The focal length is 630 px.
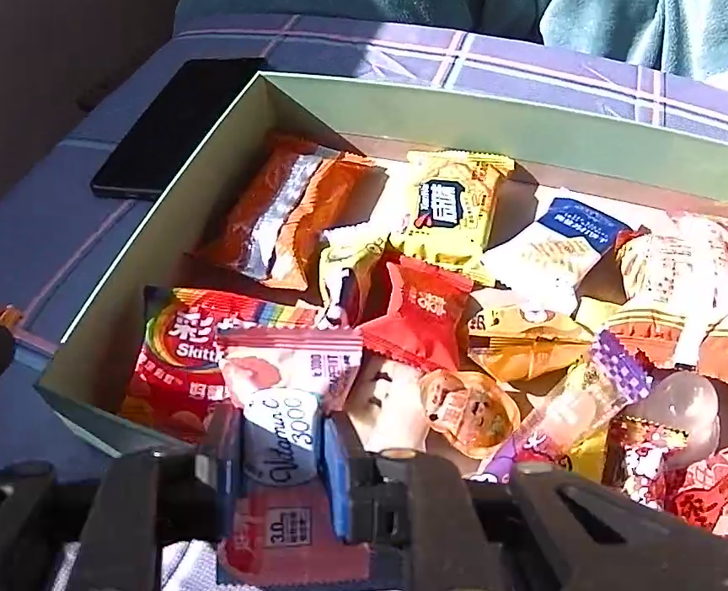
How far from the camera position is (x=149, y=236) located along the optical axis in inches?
11.49

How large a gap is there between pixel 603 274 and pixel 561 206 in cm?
4.8

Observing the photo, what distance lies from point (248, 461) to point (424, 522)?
6.3cm

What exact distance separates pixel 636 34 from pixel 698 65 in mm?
78

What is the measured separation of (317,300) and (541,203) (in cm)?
14.4

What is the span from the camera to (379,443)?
9.84 inches

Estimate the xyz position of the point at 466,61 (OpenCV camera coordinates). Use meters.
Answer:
(0.082, -0.177, 0.452)

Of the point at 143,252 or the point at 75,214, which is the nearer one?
the point at 143,252

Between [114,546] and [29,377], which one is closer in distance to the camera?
[114,546]

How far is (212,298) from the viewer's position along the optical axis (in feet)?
0.934

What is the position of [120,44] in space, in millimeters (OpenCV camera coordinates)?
(-491, -519, 1144)

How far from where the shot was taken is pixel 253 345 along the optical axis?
0.484ft

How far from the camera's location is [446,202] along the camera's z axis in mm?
331

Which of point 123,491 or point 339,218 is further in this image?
point 339,218

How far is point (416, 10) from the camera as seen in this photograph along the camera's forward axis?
51.1 centimetres

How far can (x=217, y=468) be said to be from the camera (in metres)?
0.097

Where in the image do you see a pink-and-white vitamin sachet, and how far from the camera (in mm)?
[286,433], 134 mm

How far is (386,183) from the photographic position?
37.4cm
